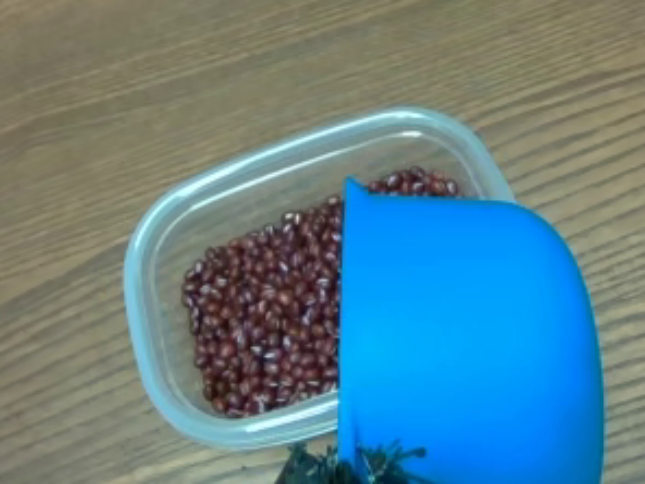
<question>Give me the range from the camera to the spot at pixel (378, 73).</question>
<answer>roughly 392mm</answer>
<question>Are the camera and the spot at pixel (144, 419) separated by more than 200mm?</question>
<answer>yes</answer>
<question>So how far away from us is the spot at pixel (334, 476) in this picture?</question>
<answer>roughly 84mm</answer>
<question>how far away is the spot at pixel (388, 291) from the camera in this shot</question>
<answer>roughly 105mm</answer>
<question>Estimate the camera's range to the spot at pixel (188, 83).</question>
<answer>roughly 416mm</answer>
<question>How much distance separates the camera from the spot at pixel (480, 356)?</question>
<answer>roughly 98mm</answer>
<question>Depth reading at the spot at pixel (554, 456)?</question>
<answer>roughly 95mm</answer>
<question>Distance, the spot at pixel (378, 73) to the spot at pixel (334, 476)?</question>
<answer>roughly 332mm</answer>
